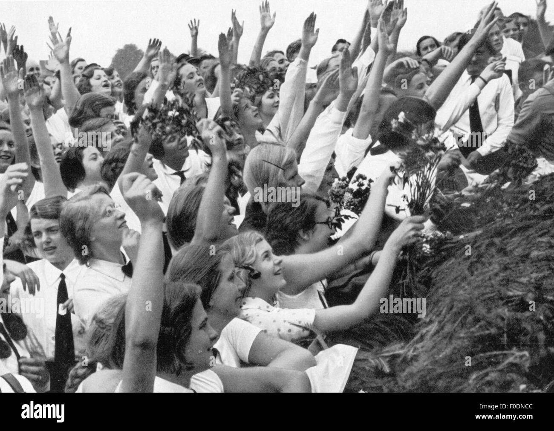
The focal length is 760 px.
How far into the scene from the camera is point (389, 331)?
15.1ft

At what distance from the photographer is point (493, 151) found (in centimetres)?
473

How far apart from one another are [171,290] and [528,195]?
227 centimetres

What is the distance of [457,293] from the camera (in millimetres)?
4656

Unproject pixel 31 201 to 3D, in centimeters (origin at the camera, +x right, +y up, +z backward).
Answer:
(-155, 9, -481)

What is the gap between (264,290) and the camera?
4.57 meters

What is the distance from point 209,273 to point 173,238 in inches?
12.7

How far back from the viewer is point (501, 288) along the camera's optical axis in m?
4.66

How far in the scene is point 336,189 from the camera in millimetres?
4641

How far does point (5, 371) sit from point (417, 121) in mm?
3033

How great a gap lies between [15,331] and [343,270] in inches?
82.3

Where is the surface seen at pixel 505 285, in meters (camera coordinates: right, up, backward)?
(1.40, -0.43, -4.66)

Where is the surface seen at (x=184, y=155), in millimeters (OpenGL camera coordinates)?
(-569, 368, -4695)

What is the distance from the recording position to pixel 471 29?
474cm

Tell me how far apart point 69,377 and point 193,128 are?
1722mm

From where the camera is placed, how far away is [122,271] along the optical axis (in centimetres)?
465

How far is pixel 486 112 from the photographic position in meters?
4.73
